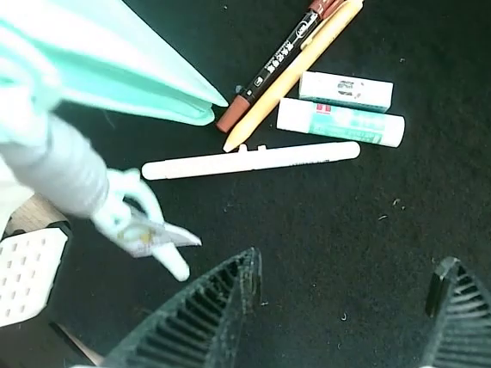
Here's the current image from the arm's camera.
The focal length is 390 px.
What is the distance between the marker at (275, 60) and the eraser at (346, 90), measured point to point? 5.5 centimetres
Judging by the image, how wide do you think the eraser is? 2.0 centimetres
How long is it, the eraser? 6.5 centimetres
